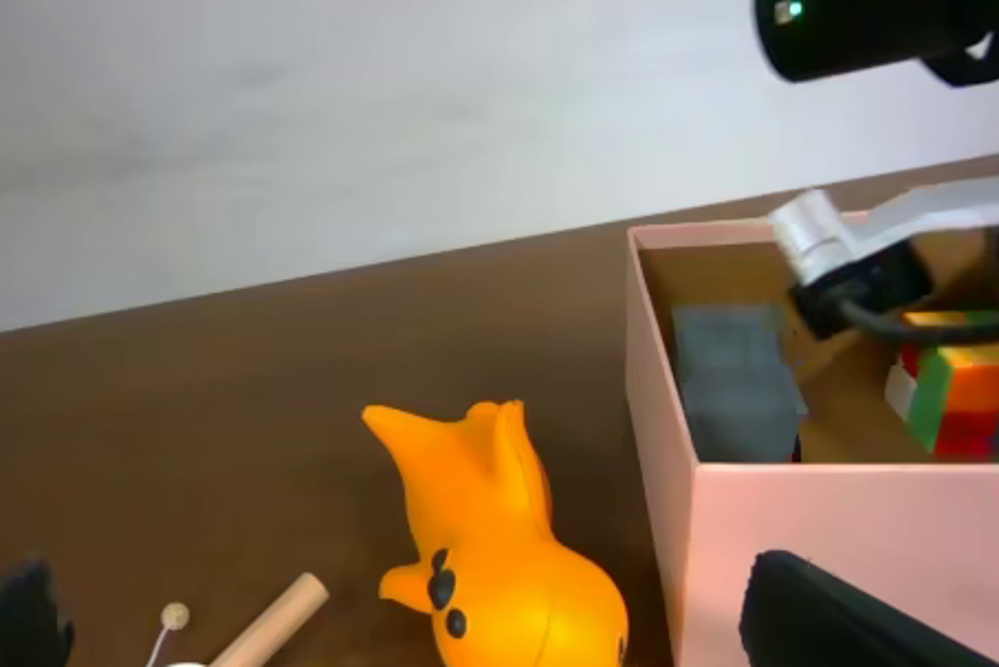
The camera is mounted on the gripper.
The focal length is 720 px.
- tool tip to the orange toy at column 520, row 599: 142 millimeters
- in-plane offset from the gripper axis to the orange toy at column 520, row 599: 35 millimeters to the right / 99 millimeters down
